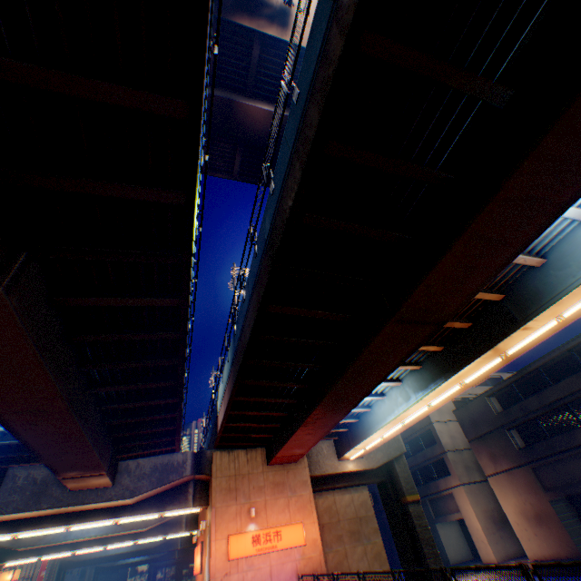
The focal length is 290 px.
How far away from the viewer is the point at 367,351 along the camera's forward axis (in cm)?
977

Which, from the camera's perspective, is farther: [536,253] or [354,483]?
[354,483]

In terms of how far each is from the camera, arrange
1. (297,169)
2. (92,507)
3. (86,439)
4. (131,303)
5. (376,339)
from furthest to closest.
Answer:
1. (92,507)
2. (86,439)
3. (376,339)
4. (131,303)
5. (297,169)

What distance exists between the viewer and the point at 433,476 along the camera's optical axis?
32.3 metres

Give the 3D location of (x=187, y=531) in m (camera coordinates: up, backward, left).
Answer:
(-23.32, -28.11, 9.97)

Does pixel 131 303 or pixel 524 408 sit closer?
pixel 131 303

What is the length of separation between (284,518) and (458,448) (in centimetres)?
2360

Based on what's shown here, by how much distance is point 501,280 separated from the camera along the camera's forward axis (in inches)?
415

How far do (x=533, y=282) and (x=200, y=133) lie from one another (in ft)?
36.9

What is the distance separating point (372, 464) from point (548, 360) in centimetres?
1627

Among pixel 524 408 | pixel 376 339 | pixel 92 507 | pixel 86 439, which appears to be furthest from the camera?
pixel 524 408

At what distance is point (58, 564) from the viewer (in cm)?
3791

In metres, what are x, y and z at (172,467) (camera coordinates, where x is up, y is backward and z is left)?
(-11.05, -18.19, 7.36)

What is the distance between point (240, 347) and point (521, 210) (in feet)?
34.1

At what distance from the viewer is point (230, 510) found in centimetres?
1722

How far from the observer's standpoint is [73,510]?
16625mm

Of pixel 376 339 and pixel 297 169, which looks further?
pixel 376 339

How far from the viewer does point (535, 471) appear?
77.1 feet

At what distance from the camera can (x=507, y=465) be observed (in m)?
25.3

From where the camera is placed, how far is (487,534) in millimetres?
26500

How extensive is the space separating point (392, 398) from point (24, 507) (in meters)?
20.3

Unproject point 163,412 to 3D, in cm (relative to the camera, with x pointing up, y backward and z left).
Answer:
(-613, -1458, 636)

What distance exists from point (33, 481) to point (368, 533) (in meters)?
21.5
